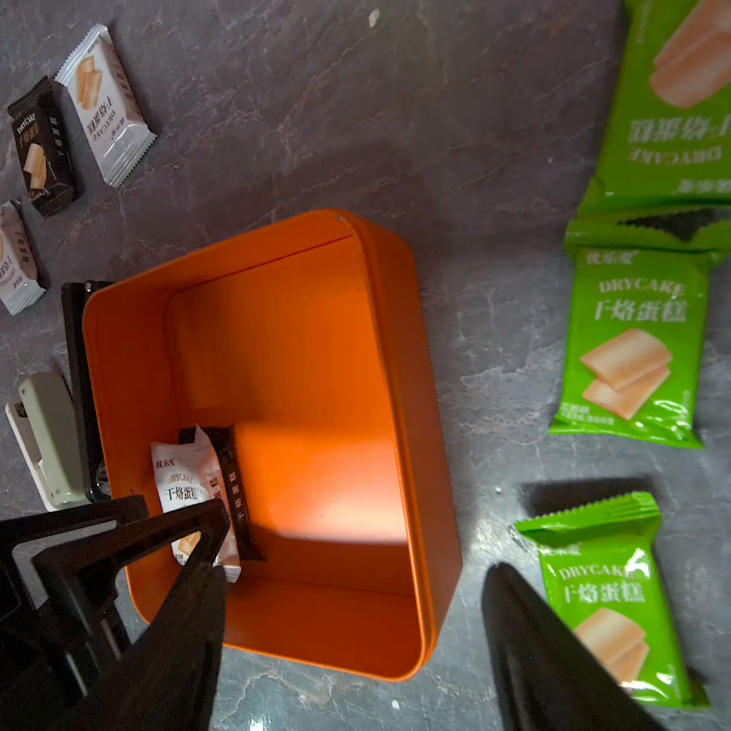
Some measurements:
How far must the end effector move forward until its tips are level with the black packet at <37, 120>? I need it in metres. 0.289 m.
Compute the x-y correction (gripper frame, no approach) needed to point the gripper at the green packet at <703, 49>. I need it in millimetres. 120 mm to the right and 113 mm up.
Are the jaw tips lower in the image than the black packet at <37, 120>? Yes.
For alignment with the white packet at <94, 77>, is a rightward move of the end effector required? No.
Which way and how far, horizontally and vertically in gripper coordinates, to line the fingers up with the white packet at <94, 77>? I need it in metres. 0.177 m to the left and 0.122 m up.
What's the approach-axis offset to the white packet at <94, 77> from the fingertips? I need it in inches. 10.5 in.
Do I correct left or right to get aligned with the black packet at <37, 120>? Left.
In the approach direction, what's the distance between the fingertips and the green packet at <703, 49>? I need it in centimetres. 10.7 cm.
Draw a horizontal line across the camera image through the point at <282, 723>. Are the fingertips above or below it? Above.
